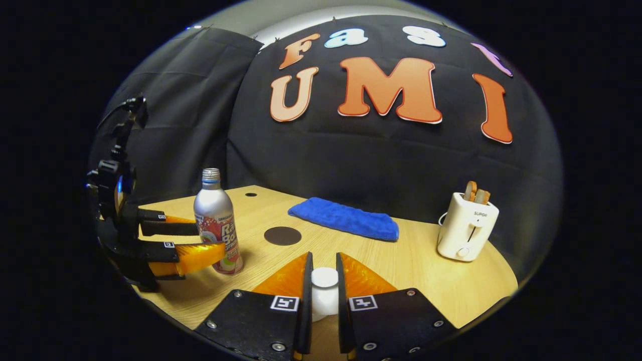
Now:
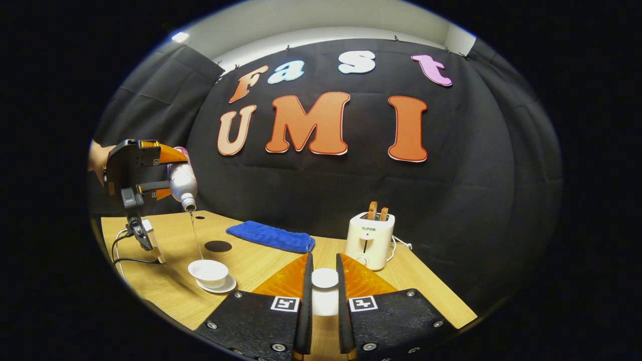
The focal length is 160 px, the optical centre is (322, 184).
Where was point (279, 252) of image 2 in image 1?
[363, 241]
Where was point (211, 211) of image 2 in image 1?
[264, 187]
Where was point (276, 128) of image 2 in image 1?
[351, 89]
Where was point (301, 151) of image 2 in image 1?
[386, 116]
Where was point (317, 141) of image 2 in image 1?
[406, 106]
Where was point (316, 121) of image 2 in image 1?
[402, 84]
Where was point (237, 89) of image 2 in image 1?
[287, 56]
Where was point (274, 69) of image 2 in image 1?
[328, 36]
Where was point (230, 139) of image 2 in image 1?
[288, 104]
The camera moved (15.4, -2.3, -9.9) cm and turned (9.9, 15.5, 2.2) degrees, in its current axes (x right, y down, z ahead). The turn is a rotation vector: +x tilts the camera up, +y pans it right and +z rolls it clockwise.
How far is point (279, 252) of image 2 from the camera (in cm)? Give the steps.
Same point in image 1: (363, 241)
Lens distortion: too large to triangulate
Estimated depth ≈ 46.9 cm
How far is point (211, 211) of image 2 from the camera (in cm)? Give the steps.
Same point in image 1: (264, 187)
Lens distortion: too large to triangulate
Estimated depth ≈ 79.8 cm
